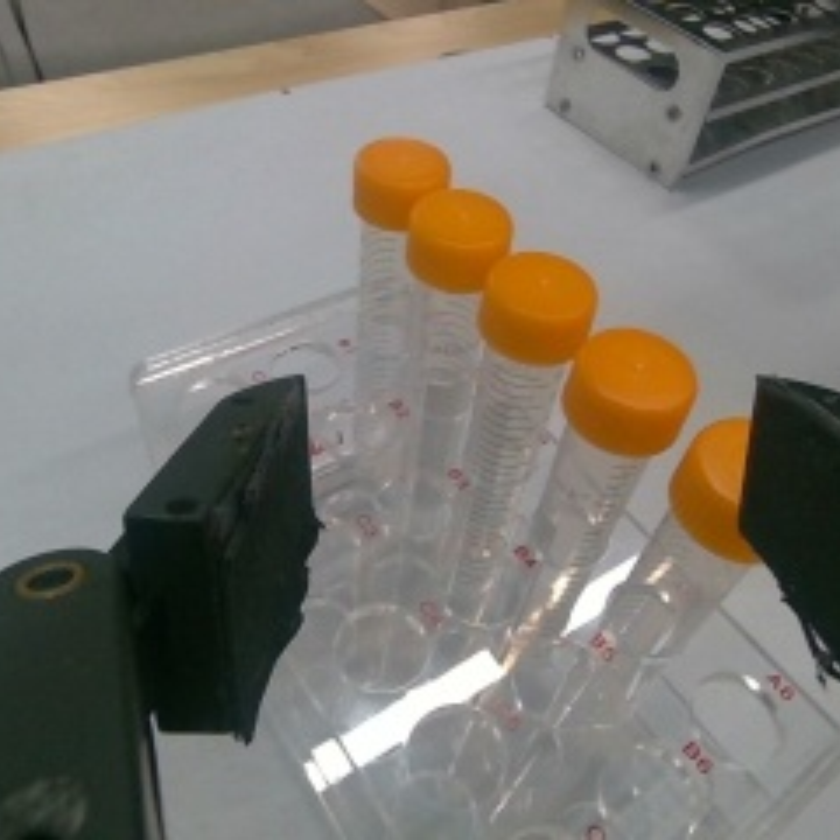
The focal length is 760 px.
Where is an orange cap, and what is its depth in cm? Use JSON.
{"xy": [635, 379], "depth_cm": 12.4}
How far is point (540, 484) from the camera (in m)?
0.174
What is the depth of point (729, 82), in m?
0.380
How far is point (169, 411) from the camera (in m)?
0.175
